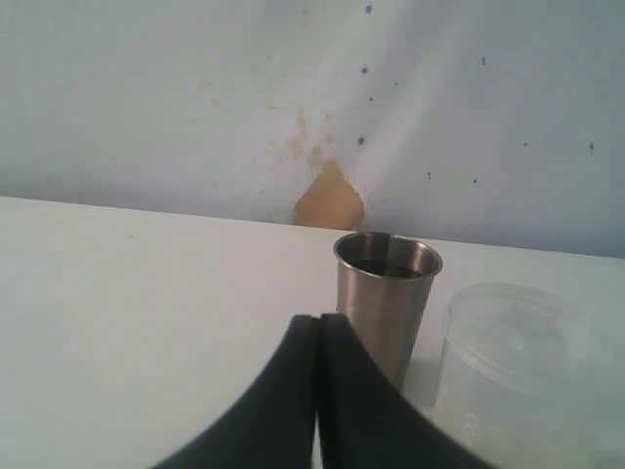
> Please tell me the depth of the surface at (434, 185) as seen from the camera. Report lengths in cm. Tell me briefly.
The estimated depth of the surface at (434, 185) from the camera is 73.3 centimetres.
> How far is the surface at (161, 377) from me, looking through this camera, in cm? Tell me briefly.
In this image, the depth of the surface at (161, 377) is roughly 40.5 centimetres.
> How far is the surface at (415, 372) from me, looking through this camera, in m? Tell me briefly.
The surface at (415, 372) lies at roughly 0.443 metres from the camera.
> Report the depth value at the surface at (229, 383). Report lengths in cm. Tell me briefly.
The surface at (229, 383) appears at a camera distance of 40.7 centimetres.
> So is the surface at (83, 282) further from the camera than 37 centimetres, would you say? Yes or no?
yes
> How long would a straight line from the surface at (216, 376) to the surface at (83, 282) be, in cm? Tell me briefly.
distance from the surface at (216, 376) to the surface at (83, 282) is roughly 21.8 centimetres
